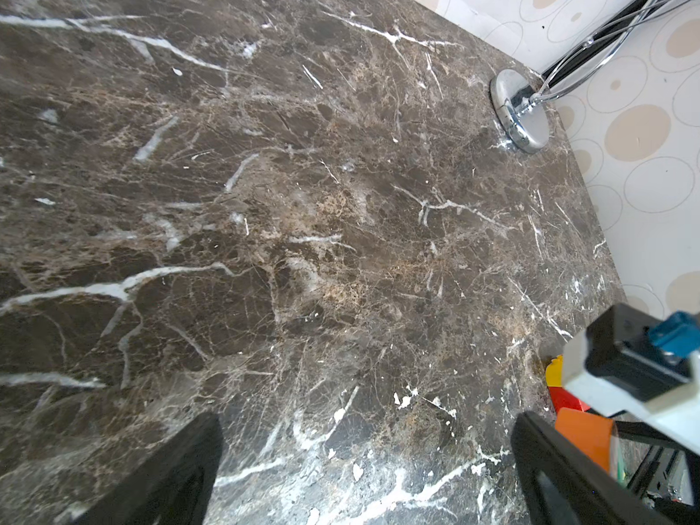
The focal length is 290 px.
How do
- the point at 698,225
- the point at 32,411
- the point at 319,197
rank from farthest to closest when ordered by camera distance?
the point at 698,225 → the point at 319,197 → the point at 32,411

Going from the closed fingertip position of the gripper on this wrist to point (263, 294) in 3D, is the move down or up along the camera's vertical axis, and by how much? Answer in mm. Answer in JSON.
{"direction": "up", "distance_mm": 29}

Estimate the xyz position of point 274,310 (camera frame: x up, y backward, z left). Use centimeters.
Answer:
(-3.2, -21.3, 5.4)

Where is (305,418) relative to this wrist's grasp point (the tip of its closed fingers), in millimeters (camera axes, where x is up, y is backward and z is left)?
(-50, -109, 35)

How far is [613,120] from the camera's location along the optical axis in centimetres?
61.8

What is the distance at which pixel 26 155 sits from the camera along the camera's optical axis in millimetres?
170

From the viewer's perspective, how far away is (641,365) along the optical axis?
0.126 meters

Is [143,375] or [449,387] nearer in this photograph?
[143,375]

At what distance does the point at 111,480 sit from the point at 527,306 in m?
0.422

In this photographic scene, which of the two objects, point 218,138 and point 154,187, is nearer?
point 154,187

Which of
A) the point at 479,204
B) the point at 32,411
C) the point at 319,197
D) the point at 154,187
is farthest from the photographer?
the point at 479,204

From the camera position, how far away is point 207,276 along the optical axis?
0.197 m

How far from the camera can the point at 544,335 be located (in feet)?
1.241

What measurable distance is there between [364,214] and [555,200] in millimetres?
430

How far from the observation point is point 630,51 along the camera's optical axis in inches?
23.19

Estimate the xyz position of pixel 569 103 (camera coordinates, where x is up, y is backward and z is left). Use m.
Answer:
(0.362, -0.685, -0.536)

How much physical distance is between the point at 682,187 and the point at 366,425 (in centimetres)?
75.4

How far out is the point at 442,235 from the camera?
32.6 cm

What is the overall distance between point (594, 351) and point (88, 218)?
0.280 m

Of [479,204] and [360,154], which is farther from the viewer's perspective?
[479,204]

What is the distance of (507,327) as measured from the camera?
34.2 cm

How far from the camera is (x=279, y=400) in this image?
0.199m

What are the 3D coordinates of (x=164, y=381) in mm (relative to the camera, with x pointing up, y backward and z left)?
(-63, -172, 105)

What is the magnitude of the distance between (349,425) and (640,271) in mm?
738

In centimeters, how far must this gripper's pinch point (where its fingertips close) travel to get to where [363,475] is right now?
15.1

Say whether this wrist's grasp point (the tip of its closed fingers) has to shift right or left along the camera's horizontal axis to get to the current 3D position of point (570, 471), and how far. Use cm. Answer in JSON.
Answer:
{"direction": "right", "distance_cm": 4.8}

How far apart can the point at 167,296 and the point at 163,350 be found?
3.0cm
